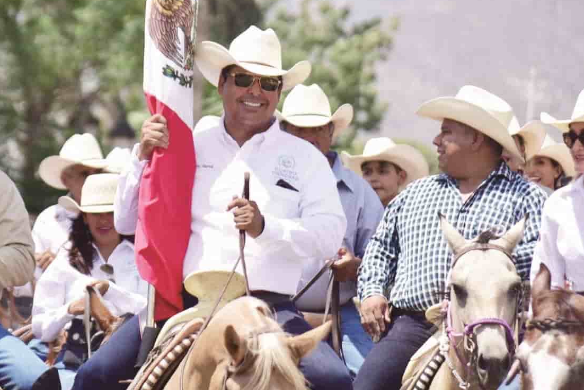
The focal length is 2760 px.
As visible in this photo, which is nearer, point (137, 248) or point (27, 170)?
point (137, 248)

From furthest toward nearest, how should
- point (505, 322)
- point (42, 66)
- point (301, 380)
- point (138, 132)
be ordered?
point (42, 66) → point (138, 132) → point (505, 322) → point (301, 380)

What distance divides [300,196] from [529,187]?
251 centimetres

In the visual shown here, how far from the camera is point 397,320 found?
17288 mm

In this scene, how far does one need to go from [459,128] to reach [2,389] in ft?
10.7

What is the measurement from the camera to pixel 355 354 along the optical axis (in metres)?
19.5

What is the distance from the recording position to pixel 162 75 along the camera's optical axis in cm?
1515

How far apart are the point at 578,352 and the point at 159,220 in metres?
2.92

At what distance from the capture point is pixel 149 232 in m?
14.6

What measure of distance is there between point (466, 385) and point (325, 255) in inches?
40.9

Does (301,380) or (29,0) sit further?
(29,0)

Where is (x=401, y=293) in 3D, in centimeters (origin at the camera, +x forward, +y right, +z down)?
(1699, 68, 61)

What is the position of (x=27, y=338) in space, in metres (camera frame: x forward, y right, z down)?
(22.69, -2.17, 1.18)

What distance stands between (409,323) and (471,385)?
2.28 meters

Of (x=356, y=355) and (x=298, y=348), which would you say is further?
(x=356, y=355)

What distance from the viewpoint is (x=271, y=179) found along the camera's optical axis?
48.3 feet

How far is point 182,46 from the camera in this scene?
15.3m

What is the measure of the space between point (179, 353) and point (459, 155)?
398 cm

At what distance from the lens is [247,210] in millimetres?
13592

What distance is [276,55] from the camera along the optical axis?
51.0ft

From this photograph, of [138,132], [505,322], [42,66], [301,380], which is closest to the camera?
[301,380]

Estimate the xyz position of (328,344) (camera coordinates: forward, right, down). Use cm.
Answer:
(1564, 21, 85)

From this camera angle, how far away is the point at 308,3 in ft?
196
